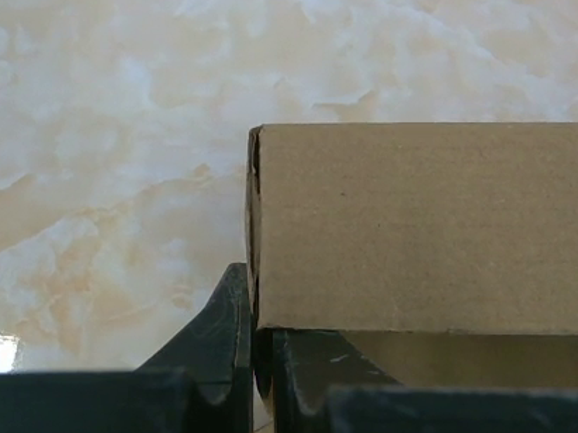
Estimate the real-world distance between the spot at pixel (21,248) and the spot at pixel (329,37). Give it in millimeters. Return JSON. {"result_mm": 158}
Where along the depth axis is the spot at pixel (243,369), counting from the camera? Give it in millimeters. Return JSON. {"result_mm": 81}
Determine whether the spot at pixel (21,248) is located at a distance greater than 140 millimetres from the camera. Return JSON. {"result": true}
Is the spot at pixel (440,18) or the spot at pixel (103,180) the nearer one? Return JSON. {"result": "spot at pixel (103,180)"}
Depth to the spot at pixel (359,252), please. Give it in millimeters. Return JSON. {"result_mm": 105}
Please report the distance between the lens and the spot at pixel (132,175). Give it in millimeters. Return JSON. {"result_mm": 221}
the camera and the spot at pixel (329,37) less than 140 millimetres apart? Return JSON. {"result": false}
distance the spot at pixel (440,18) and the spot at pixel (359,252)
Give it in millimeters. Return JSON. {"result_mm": 186}
